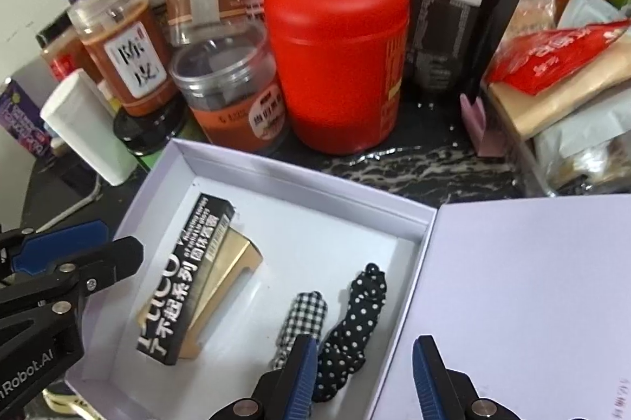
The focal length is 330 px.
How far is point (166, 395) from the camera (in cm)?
21.8
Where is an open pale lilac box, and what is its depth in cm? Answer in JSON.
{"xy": [285, 181], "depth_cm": 24.2}
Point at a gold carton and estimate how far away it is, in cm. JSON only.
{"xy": [225, 276], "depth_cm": 21.3}
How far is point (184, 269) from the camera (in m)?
0.192
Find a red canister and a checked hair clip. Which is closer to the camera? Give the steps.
Red canister: pixel (339, 54), depth: about 18.4 cm
Checked hair clip: pixel (301, 325), depth: about 21.7 cm
Depths: 18.4 < 21.7
Answer: red canister
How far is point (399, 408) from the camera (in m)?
0.158
